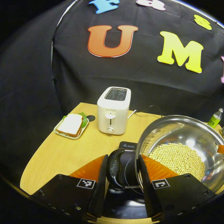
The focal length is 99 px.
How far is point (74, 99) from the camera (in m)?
0.624
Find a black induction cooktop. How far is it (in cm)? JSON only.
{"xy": [127, 145], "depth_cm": 31.4}
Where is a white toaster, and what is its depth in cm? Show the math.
Pixel: (113, 110)
Opposite edges: (97, 108), (128, 112)
Span in the image = √((128 − 97)² + (112 − 108)²) = 31 px
Actual span ≈ 11.0 cm
Depth = focal length × actual span / span in the image = 99 × 11.0 / 31 = 35.1 cm
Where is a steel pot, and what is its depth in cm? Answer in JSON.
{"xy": [186, 132], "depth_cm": 22.7}
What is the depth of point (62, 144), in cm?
30.5
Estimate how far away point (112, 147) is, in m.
0.346
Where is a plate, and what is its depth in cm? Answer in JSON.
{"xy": [82, 131], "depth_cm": 37.1}
